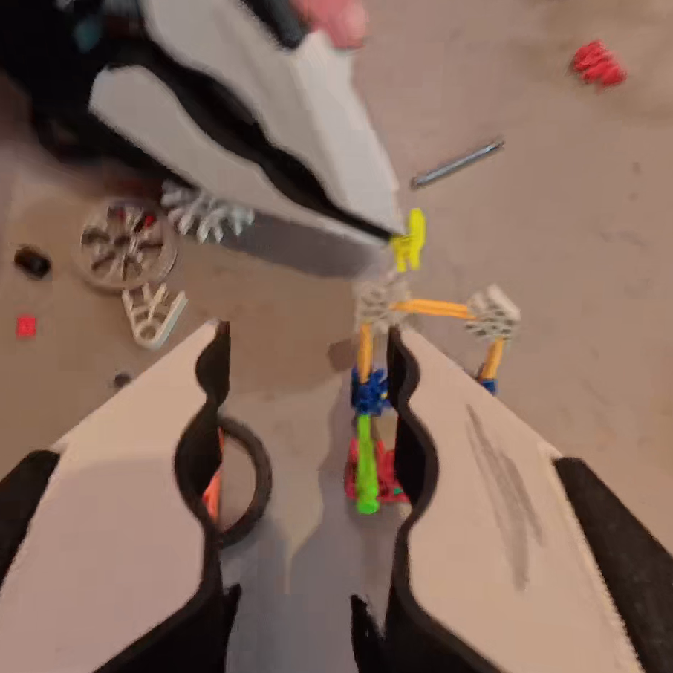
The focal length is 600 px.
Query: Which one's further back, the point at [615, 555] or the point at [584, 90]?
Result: point at [584, 90]
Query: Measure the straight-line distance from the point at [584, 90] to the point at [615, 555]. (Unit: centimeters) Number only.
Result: 23.0
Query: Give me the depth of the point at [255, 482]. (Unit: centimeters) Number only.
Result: 19.2
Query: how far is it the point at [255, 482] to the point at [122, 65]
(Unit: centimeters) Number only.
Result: 13.0
